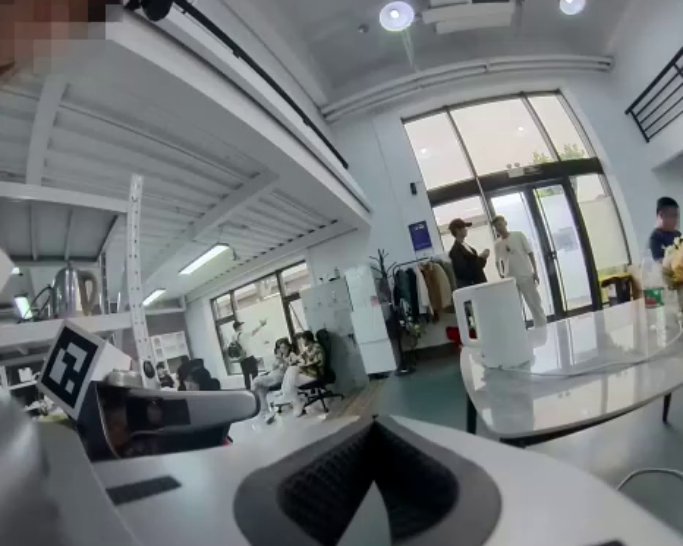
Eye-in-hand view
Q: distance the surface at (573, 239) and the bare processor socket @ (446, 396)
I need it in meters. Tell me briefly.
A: I'd need a view that shows the bare processor socket, and this one doesn't.
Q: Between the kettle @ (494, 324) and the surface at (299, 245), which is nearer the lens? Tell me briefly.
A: Looks like the kettle @ (494, 324).
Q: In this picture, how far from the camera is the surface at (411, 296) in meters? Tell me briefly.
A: Its depth is about 3.23 metres.
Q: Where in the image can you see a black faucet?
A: I can't answer that: there isn't a black faucet in the photo.
